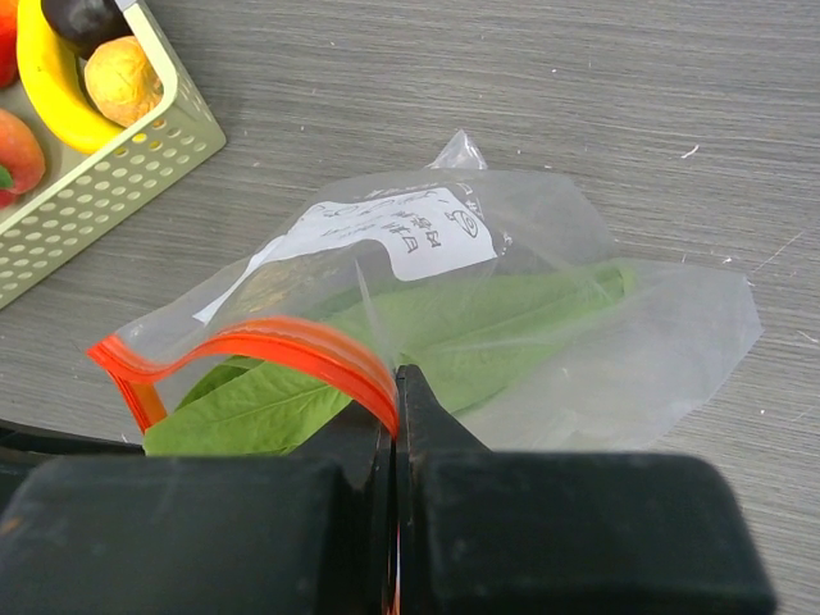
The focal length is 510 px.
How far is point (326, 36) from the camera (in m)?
0.35
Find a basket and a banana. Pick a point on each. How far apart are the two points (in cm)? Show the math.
Basket: pixel (90, 192), depth ~ 32.1 cm
Banana: pixel (46, 64), depth ~ 34.8 cm
Gap across the image ~ 10.8 cm
Depth gap = 34.8 - 32.1 = 2.7 cm
Total distance = sqrt(gap across the image**2 + depth gap**2) = sqrt(10.8**2 + 2.7**2) = 11.1 cm
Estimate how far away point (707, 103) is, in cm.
31.5
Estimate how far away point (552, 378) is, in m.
0.34
